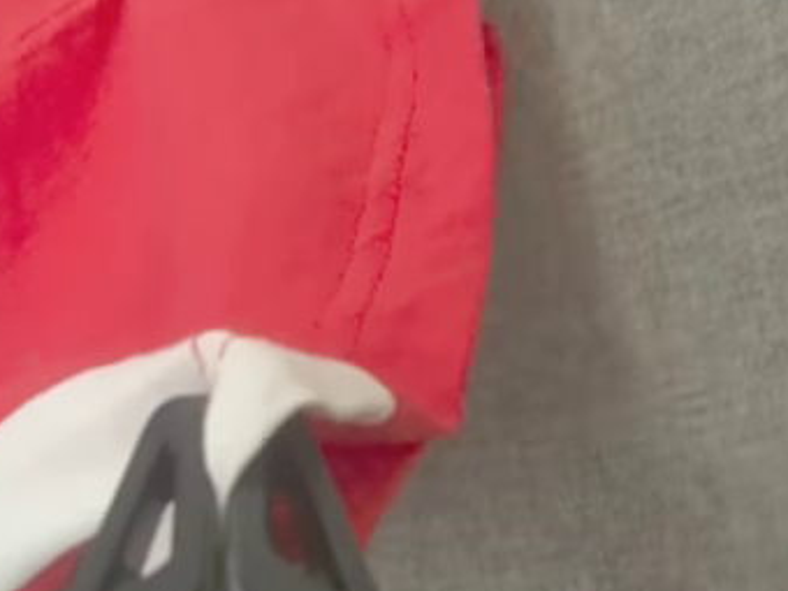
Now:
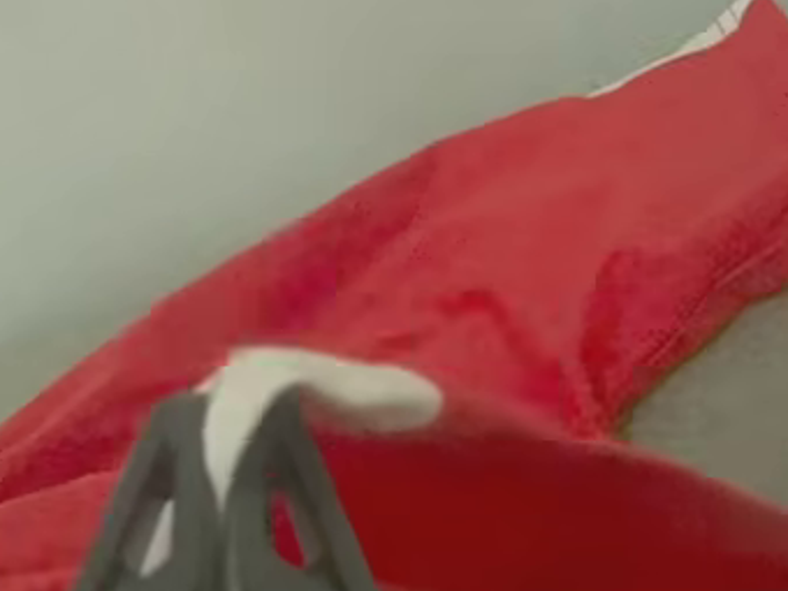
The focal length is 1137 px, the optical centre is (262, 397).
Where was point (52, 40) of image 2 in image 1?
out of view
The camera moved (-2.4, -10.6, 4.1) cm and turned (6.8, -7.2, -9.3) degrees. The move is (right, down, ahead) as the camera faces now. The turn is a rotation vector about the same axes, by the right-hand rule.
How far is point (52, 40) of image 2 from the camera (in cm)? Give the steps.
In image 1: out of view, so can't triangulate
Depth ~ 60.0 cm
